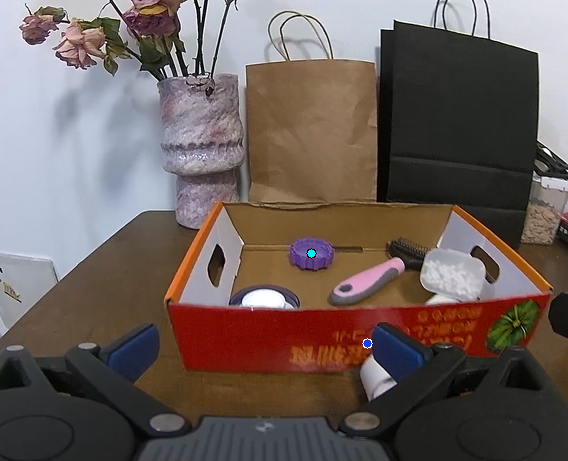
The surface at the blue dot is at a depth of 23.5 cm.
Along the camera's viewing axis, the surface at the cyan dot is 40.6 cm out.
